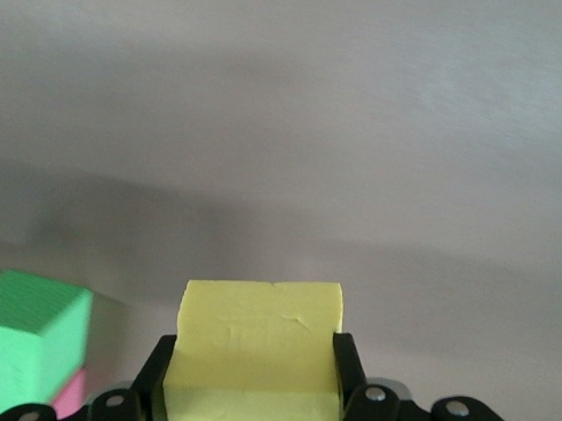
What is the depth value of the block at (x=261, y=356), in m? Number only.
0.144
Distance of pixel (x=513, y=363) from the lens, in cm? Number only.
30.3
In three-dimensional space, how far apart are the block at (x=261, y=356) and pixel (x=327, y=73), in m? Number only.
0.174
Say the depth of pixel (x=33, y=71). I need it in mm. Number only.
268
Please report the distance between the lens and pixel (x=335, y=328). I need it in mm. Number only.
158
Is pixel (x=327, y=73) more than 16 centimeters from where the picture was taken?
Yes
